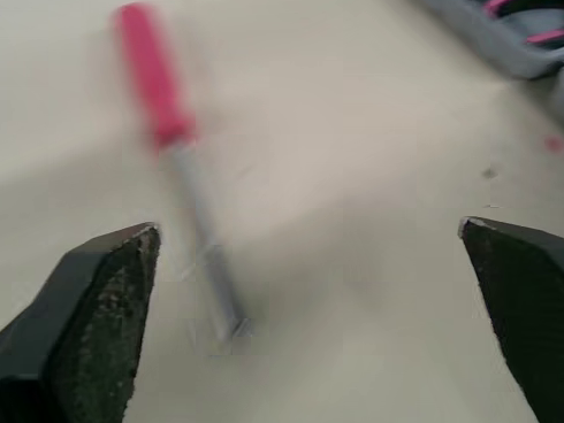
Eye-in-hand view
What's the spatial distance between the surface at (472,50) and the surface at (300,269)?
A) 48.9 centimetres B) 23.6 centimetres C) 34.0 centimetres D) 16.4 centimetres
D
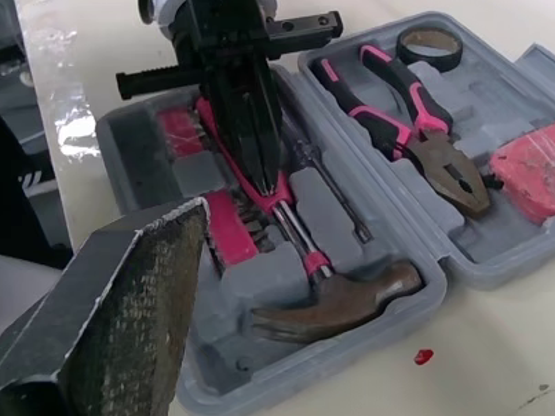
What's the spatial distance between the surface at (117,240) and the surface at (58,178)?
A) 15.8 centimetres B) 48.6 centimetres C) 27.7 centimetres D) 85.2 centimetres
C
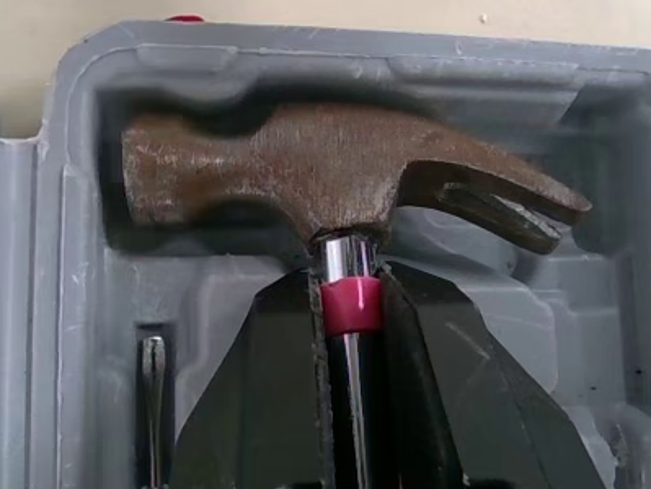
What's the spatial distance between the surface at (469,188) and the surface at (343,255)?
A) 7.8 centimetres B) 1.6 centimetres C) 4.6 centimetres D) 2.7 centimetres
D
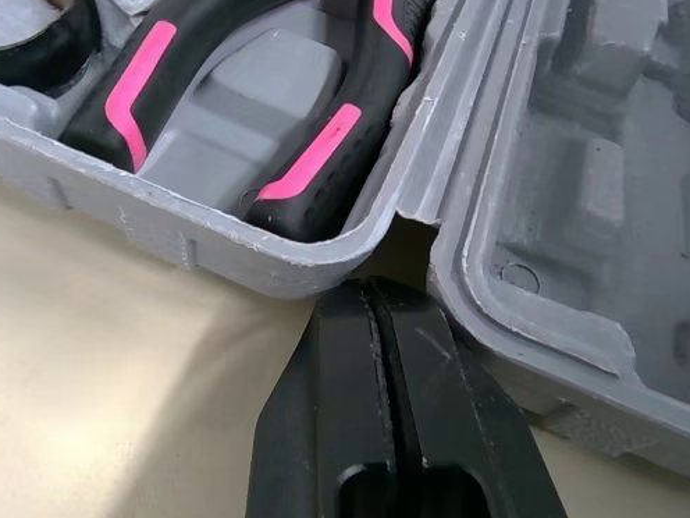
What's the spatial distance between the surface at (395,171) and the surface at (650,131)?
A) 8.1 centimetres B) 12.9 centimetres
A
